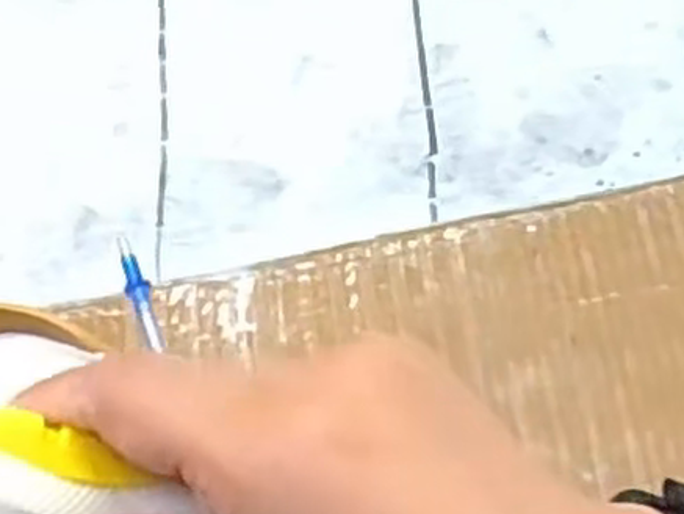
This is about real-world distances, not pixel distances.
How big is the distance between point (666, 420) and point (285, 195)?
0.667 feet

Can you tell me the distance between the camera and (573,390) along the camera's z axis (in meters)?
0.421

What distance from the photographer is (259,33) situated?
0.563 metres

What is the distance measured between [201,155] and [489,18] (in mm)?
153

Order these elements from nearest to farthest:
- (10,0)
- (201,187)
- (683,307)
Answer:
(683,307) < (201,187) < (10,0)

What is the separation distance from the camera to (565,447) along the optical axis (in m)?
0.412

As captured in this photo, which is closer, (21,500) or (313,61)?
(21,500)

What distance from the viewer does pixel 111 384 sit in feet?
0.706

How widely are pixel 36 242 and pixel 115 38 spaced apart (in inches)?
4.53

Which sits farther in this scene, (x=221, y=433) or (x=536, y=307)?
(x=536, y=307)

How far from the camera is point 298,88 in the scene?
545 millimetres

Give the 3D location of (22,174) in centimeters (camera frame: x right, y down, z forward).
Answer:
(-15.0, -4.0, 55.7)

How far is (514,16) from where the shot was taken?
536 millimetres

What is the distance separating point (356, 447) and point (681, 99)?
35.3 cm

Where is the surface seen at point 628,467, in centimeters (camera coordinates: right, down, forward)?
(10.4, 7.6, 40.4)

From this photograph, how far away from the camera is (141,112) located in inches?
21.92

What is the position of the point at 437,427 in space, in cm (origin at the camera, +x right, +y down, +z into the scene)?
(1.8, 3.1, 20.8)

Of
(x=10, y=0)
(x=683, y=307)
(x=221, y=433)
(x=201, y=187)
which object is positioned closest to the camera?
(x=221, y=433)

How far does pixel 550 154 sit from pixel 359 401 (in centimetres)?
31.9

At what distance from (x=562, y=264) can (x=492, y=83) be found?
0.119 metres

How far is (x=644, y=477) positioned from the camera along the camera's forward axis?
0.400 metres

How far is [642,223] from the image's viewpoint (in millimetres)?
439
